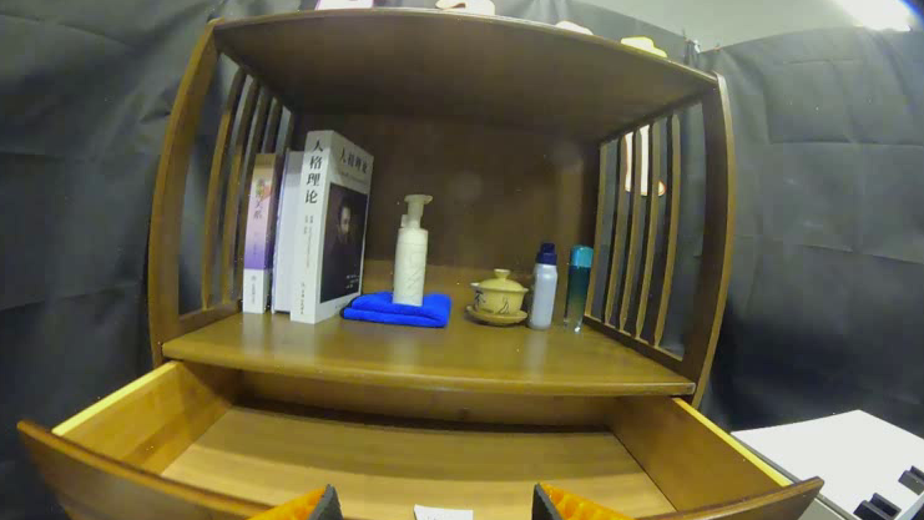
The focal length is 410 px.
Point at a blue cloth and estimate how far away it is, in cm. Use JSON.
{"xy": [370, 308], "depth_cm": 52.1}
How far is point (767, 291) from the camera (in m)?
0.861
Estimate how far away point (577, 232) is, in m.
0.660
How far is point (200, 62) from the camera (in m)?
0.261
